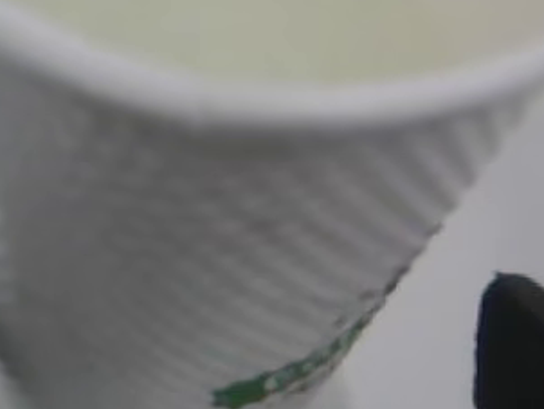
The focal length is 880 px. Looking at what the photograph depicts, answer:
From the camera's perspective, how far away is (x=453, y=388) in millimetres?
168

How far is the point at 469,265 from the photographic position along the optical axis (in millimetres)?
186

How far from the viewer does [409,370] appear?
6.62 inches

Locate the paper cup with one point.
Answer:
(220, 103)

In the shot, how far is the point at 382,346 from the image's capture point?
0.17 metres

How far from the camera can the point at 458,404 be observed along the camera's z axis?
16.6 cm

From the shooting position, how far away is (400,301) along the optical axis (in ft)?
0.58
